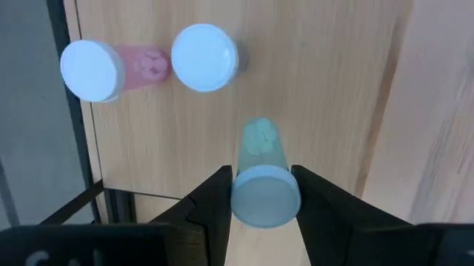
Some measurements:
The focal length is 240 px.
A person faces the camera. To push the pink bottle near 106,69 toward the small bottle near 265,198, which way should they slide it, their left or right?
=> left
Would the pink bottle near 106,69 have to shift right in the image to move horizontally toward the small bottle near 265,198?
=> yes
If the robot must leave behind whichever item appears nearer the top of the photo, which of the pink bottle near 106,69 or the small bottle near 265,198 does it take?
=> the small bottle
